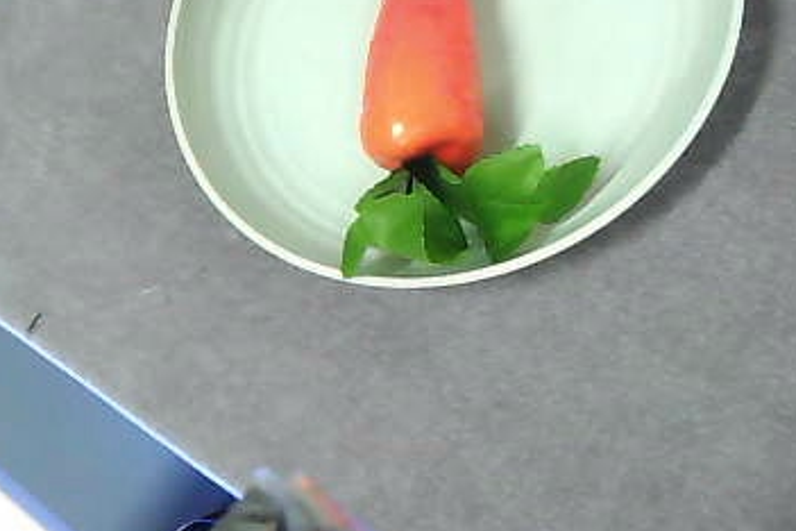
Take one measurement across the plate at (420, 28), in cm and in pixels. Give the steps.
Actual span ≈ 19.7 cm
Opposite edges: (168, 28), (738, 28)
Apparent span = 738 - 168 = 570 px
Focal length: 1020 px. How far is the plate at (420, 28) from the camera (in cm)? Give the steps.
Depth = focal length × actual span / apparent span = 1020 × 19.7 / 570 = 35.3 cm
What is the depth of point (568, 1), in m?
0.36
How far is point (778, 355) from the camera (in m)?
0.31
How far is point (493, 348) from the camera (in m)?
0.34
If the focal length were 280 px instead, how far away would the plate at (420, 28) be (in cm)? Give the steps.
Depth = focal length × actual span / apparent span = 280 × 19.7 / 570 = 9.7 cm
